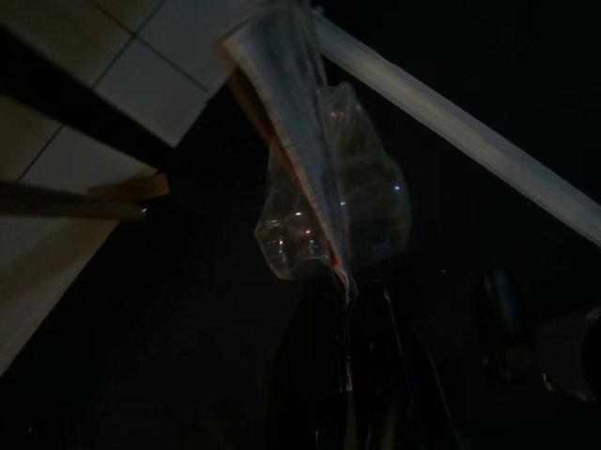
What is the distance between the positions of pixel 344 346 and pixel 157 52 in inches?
28.66

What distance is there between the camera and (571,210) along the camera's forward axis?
25.78 inches

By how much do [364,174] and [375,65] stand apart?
63.0 cm

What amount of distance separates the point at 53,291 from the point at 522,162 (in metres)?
0.843

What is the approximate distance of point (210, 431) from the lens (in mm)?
636

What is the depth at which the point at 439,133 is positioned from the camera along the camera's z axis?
2.180 feet

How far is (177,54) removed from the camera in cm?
67.0

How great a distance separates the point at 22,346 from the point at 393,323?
77.5 cm

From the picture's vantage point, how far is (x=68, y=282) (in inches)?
25.56

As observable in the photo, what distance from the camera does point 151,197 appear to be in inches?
25.90

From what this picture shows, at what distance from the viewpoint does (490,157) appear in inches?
26.04

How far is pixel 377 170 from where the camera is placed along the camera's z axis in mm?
114

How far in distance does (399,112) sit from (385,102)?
0.098 feet

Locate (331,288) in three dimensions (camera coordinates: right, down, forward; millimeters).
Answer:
(6, 15, 88)

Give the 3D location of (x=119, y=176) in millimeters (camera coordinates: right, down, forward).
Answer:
(-319, -80, 654)

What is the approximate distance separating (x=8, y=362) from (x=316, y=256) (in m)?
0.769

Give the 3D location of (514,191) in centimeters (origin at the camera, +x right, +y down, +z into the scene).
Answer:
(36.6, -5.4, 65.8)

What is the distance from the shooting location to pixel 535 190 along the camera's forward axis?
658 mm
